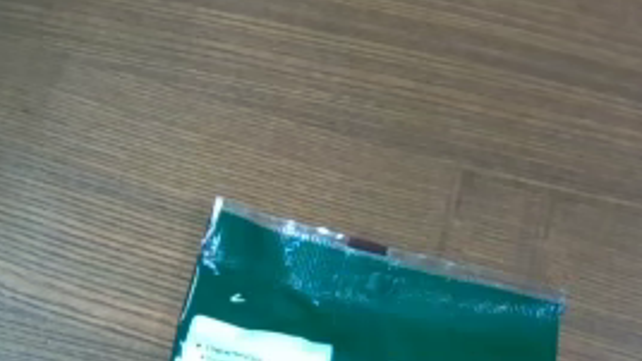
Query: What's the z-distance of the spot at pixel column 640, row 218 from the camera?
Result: 329 mm.
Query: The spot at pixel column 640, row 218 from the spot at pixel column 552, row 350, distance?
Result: 67 mm.
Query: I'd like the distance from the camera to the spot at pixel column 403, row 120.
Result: 322 mm.
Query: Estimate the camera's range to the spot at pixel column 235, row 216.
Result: 297 mm.
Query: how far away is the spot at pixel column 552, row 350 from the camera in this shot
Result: 305 mm.
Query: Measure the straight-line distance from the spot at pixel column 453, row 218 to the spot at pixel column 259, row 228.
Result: 76 mm.
